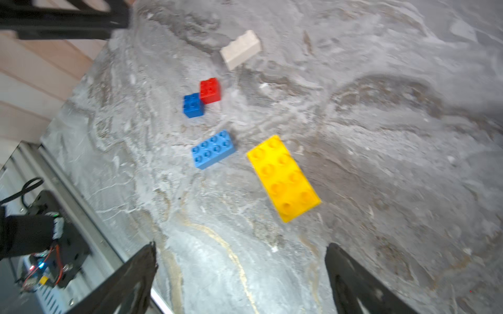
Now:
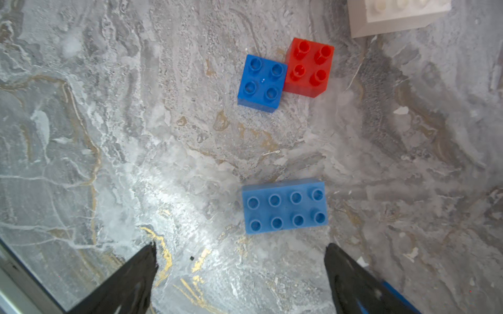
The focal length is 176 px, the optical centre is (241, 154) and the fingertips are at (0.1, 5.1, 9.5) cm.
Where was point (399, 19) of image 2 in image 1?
[240, 55]
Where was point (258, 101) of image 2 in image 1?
[191, 111]
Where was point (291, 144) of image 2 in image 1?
[215, 123]
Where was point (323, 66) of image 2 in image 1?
[214, 85]
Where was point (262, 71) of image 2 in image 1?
[189, 98]
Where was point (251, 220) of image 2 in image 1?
[195, 158]
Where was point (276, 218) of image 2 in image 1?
[205, 152]
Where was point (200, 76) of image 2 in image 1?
[172, 115]
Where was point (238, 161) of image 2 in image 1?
[193, 141]
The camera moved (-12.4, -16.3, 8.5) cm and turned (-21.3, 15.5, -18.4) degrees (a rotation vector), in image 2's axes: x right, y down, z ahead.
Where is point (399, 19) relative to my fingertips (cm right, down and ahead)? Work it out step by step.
In image 1: (240, 55)
Lens distortion: small
Without the rotation = (240, 55) rotated by (21.3, -15.5, 18.4) degrees = (240, -64)
Disparity in x = 240 - 399 = -159 px
Pixels from centre = 240 - 241 = -1 px
Depth = (focal length × move right - pixels from centre × move ahead) / disparity = (176 × (-12.4) - (-1) × 8.5) / (-159) = (-2182.4 - (-8.5)) / (-159) = -2173.9 / (-159) = 13.7 cm
Right of the camera ≈ 12.4 cm
Down from the camera ≈ -9.9 cm
Offset = (right, down, depth) - fingertips = (12.4, -9.9, 13.7) - (0.1, 5.1, 9.5) = (12.3, -15.0, 4.2) cm
Between the fingers? no
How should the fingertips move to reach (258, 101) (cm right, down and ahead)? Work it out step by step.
In image 1: (191, 111)
Lens distortion: small
Without the rotation = (191, 111) rotated by (21.3, -15.5, 18.4) degrees = (152, -10)
Disparity in y = -10 - 101 = -111 px
Pixels from centre = -10 - 154 = -164 px
Depth = (focal length × move down - pixels from centre × move ahead) / disparity = (176 × (-16.3) - (-164) × 8.5) / (-111) = (-2868.8 - (-1394)) / (-111) = -1474.8 / (-111) = 13.3 cm
Right of the camera ≈ 1.3 cm
Down from the camera ≈ -3.7 cm
Offset = (right, down, depth) - fingertips = (1.3, -3.7, 13.3) - (0.1, 5.1, 9.5) = (1.2, -8.8, 3.8) cm
Between the fingers? no
